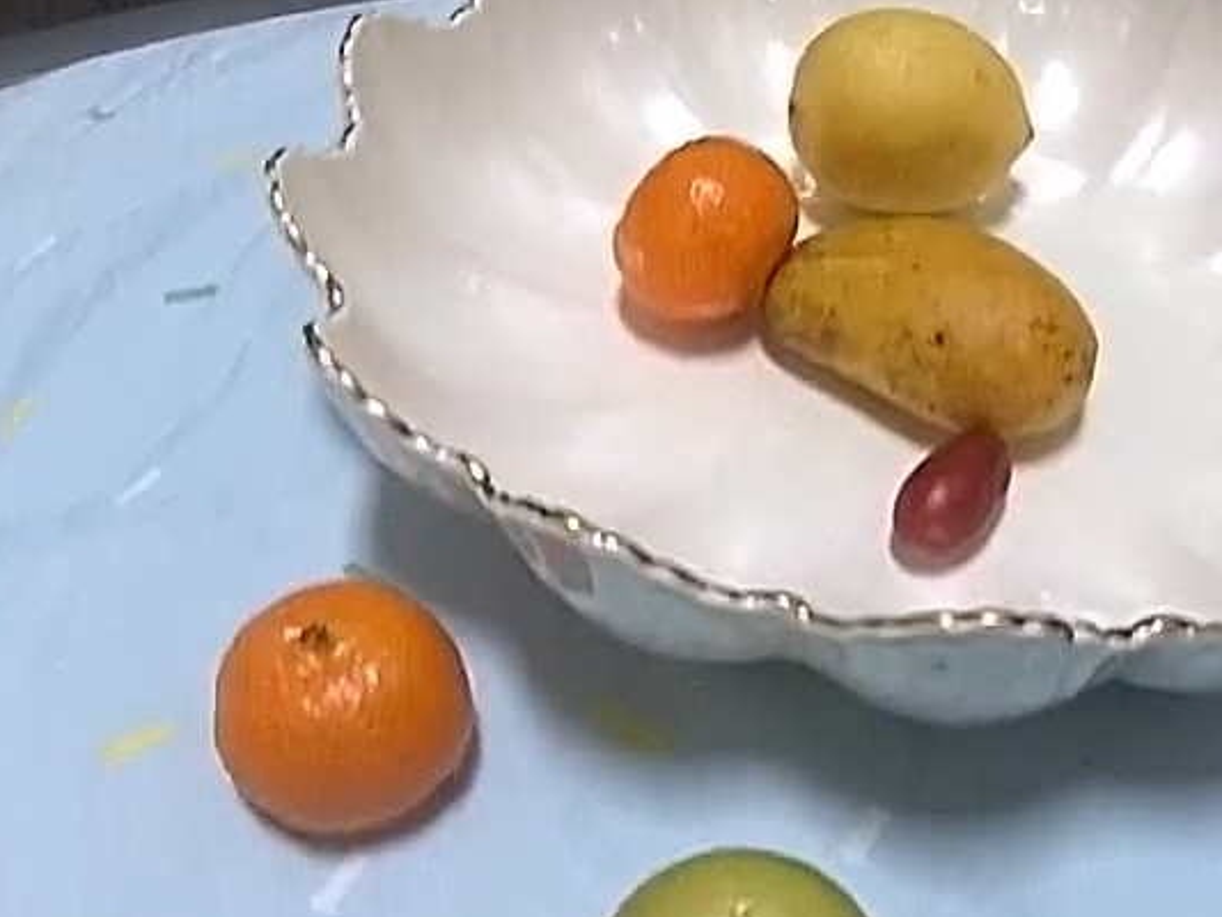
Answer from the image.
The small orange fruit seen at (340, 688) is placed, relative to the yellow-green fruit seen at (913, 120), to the left in this shot.
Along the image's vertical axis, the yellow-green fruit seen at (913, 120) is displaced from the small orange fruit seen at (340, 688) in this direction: up.
